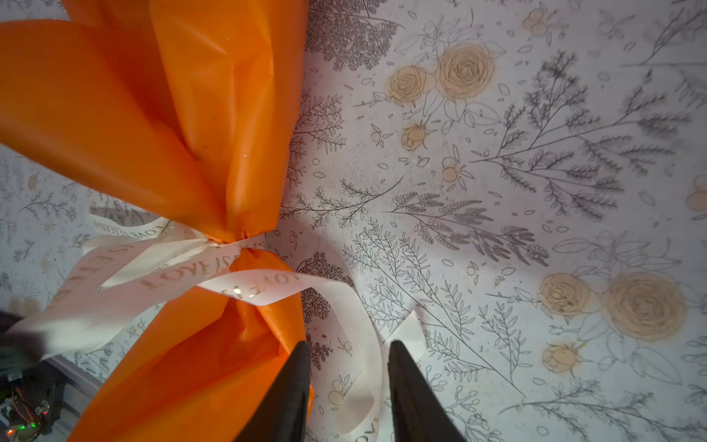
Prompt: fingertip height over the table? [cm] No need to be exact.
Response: 11

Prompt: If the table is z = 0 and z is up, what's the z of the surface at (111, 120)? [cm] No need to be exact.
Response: 10

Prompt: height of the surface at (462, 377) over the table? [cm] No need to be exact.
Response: 0

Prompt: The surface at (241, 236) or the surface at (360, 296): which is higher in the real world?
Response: surface at (241, 236)

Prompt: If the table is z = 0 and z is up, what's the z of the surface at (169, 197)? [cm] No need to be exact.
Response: 8

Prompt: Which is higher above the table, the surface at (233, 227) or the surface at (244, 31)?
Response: surface at (244, 31)

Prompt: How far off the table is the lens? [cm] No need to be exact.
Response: 20

